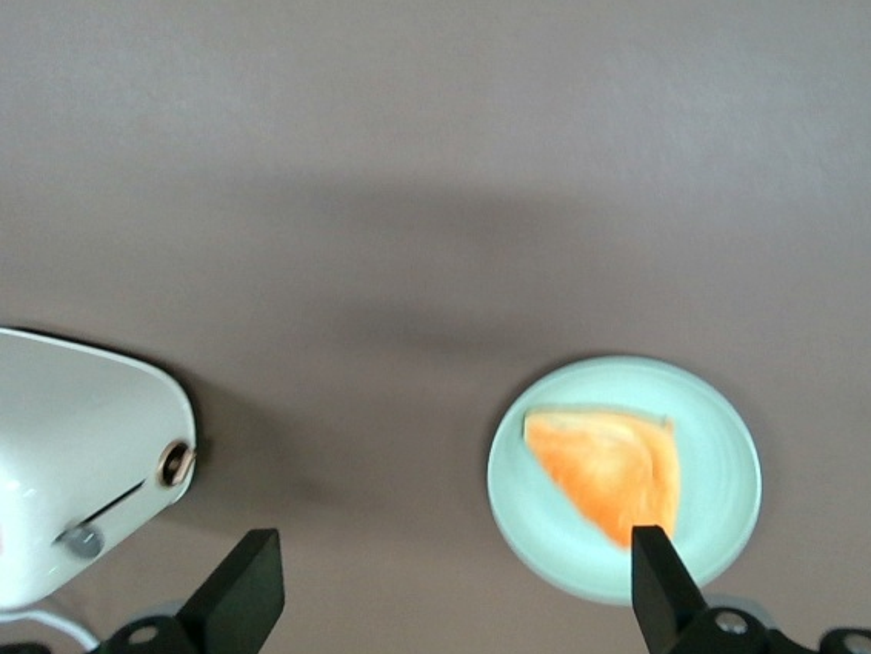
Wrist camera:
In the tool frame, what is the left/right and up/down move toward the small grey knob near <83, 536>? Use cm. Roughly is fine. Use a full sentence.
Relative to where the gripper currently aims, the small grey knob near <83, 536> lies 26 centimetres left and 11 centimetres down.

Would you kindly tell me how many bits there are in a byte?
Eight bits

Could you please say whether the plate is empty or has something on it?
Something on it

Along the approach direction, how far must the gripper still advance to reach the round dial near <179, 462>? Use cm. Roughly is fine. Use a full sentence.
Looking down the gripper's axis, the fingertips are behind the round dial near <179, 462> by 32 centimetres.

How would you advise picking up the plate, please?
Grip it gently by the rim and keep it level so nothing slides off.

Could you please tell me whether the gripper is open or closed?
It is open

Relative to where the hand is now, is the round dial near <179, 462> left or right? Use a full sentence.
Aligning the TCP with the round dial near <179, 462> requires a shift to the left.

